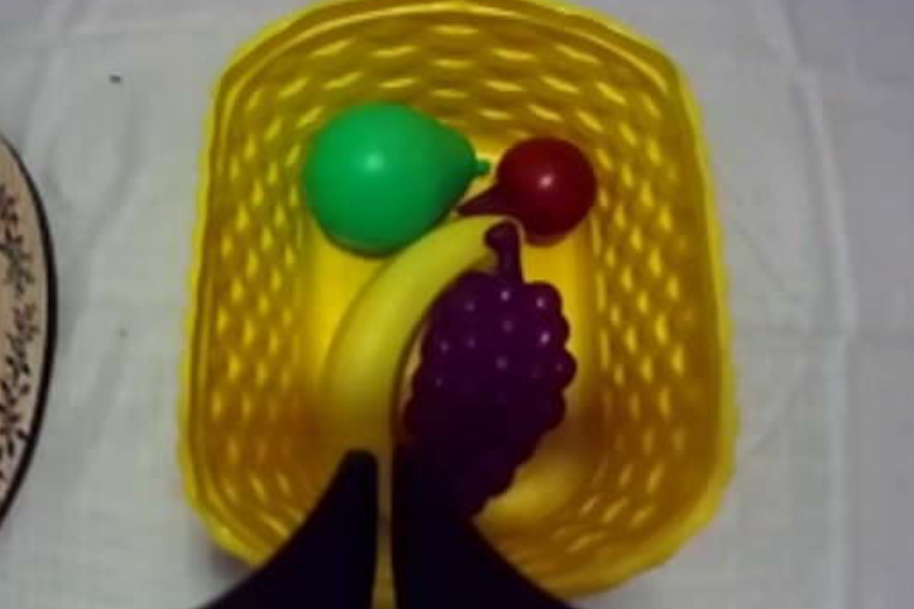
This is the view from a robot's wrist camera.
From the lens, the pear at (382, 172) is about 0.285 metres away.
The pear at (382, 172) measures 0.068 metres across.
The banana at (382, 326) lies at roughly 0.290 metres from the camera.
